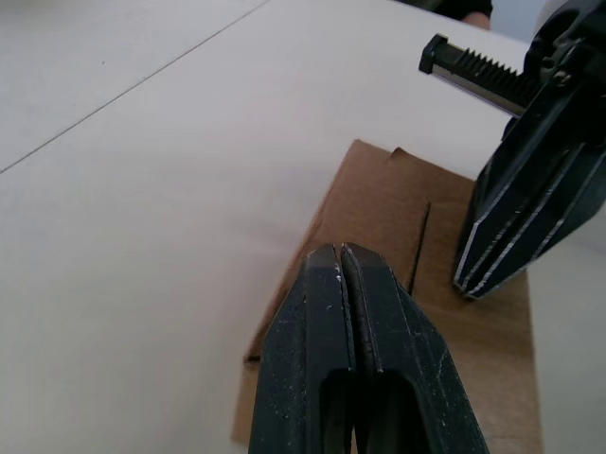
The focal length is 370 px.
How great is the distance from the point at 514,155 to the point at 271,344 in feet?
0.270

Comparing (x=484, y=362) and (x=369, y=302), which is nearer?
(x=369, y=302)

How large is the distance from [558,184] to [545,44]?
0.067 metres

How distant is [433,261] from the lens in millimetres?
113

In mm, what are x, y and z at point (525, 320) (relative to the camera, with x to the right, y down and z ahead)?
(67, 28, 111)

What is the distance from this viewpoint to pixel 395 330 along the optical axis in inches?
2.41

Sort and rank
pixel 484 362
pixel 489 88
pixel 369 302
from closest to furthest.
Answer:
pixel 369 302, pixel 484 362, pixel 489 88

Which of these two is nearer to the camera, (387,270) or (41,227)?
(387,270)

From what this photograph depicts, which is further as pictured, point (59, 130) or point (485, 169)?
point (59, 130)

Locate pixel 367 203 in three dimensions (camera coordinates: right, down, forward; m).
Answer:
(0.022, -0.007, 0.124)

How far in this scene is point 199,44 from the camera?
35.3 cm

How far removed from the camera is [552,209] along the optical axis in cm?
9.4

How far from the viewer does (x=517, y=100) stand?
136mm

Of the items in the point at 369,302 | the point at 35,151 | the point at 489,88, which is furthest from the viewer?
the point at 35,151

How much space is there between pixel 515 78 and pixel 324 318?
0.412 ft

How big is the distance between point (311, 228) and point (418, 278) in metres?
0.037

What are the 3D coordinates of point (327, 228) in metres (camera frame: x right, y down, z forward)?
(0.008, 0.001, 0.118)

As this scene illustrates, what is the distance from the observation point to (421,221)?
0.396 feet

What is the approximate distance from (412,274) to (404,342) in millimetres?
50

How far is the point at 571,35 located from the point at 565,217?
0.064 metres

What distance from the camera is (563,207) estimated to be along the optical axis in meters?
0.094

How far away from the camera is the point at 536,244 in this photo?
9.3cm

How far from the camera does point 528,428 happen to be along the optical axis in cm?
9.2
